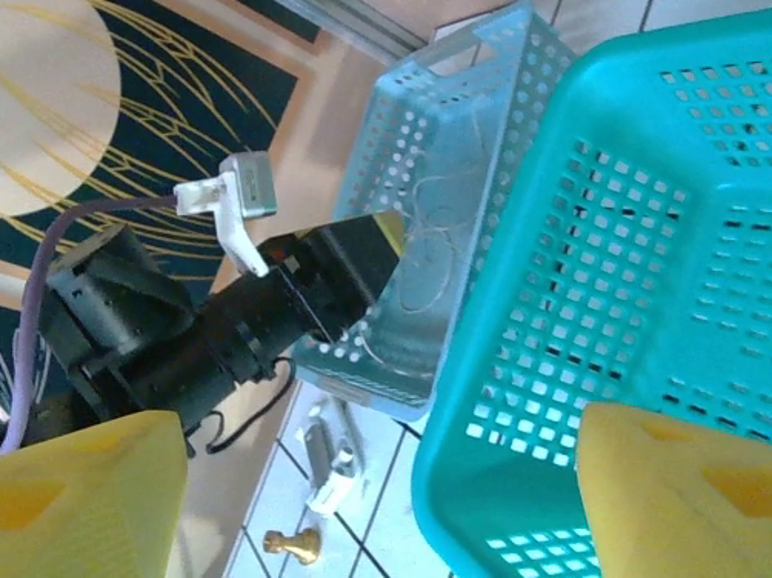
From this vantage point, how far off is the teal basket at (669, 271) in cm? 33.6
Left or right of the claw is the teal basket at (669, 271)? right
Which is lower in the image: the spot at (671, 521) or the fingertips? the spot at (671, 521)
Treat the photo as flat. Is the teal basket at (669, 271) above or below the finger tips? above
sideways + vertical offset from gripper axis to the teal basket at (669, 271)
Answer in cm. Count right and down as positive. [16.7, 10.5]
